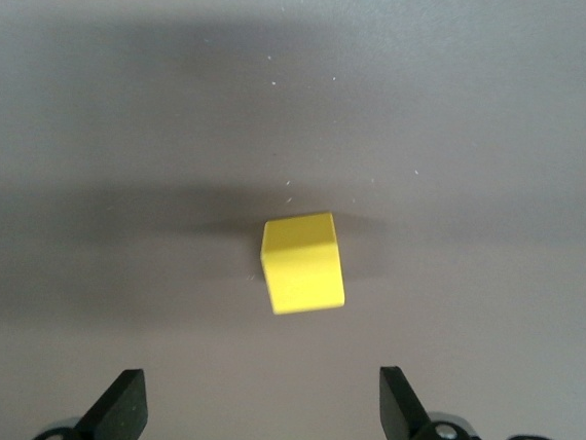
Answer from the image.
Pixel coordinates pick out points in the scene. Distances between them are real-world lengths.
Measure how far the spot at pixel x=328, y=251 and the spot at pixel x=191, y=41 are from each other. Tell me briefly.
Roughly 0.162 m in a straight line.
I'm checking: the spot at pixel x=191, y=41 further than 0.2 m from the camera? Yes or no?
yes
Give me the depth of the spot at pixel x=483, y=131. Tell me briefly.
Looks like 0.278 m.
